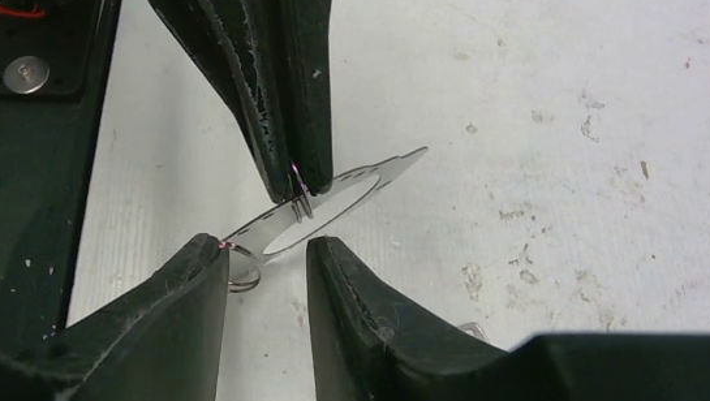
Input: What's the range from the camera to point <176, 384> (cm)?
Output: 8.5
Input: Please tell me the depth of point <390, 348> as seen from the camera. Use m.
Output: 0.077
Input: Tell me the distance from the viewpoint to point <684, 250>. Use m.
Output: 0.361
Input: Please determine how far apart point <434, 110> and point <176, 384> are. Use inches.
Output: 12.5
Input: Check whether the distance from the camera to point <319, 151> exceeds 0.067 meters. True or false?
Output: True
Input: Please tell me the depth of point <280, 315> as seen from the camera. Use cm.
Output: 31.0
